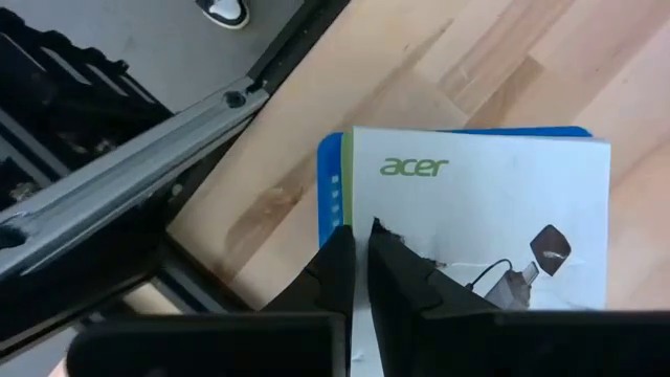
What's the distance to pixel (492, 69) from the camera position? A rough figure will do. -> 20 centimeters
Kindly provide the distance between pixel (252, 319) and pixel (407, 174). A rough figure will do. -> 8 centimeters
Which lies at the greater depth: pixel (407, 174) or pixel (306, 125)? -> pixel (306, 125)
